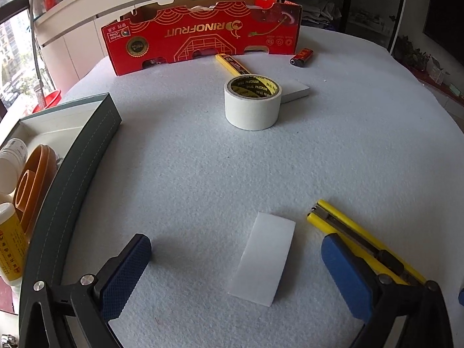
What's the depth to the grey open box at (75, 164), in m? approximately 0.115m
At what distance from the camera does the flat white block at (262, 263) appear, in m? approximately 0.102m
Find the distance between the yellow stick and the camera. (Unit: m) approximately 0.225m
